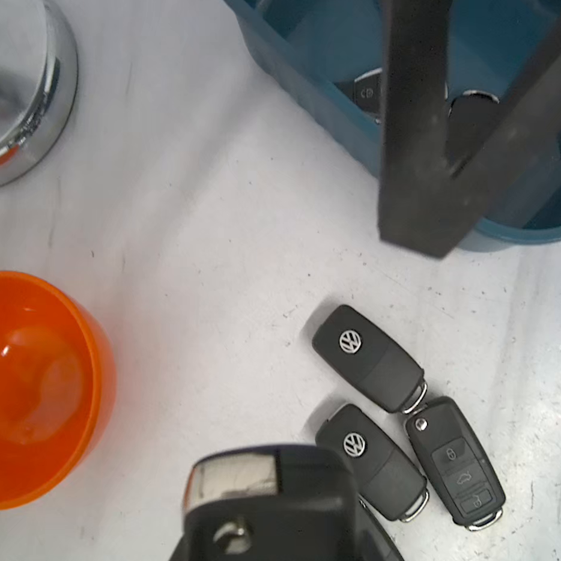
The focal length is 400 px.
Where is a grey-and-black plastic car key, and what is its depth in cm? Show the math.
Position in the image: (391, 483)
Edge pixels: (330, 418), (419, 512)
Size in pixels = sqrt((419 - 330)^2 + (512 - 418)^2) = 129 px
Actual size ≈ 6.9 cm
Distance from the camera = focal length * actual size / size in pixels = 400 * 6.9 / 129 = 21.4 cm
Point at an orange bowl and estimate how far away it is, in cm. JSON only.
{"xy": [2, 375], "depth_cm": 24.0}
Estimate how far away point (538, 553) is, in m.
0.227
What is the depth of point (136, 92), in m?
0.265
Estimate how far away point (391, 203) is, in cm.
7.9
